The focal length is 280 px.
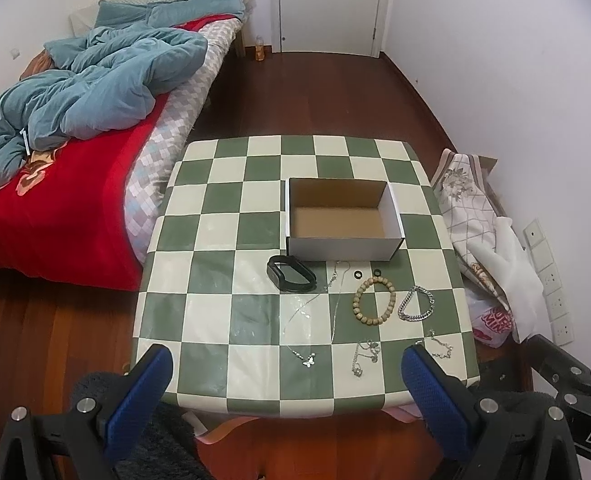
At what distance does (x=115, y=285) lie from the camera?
660mm

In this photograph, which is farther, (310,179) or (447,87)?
(447,87)

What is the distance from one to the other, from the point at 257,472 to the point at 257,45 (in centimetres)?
267.7

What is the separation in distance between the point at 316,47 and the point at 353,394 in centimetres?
256.4

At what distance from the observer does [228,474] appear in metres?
0.58

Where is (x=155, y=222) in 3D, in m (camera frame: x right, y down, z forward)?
(-0.276, -0.039, 0.504)

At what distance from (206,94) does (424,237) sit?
0.86 m

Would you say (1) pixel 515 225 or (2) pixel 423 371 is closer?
(2) pixel 423 371

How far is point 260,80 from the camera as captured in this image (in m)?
1.72

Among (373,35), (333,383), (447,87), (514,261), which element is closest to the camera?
(333,383)

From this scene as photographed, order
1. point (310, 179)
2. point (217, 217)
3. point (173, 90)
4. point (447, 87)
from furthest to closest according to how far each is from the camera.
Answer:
point (447, 87), point (173, 90), point (217, 217), point (310, 179)

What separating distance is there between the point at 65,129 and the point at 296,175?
71.9 centimetres

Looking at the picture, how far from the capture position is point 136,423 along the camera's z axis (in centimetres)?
6.4

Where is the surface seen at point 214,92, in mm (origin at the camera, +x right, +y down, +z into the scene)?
(-530, -1001, 1629)

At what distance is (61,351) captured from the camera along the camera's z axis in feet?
2.37

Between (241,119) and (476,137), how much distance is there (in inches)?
48.01

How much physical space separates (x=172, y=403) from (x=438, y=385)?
1.286ft

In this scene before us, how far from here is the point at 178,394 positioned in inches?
13.24

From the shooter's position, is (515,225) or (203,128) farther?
(203,128)

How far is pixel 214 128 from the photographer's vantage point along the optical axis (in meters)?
1.39

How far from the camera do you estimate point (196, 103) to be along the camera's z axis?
796 mm

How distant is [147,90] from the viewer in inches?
22.66

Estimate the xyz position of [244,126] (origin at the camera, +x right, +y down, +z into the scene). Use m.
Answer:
(-0.267, -0.618, 1.400)
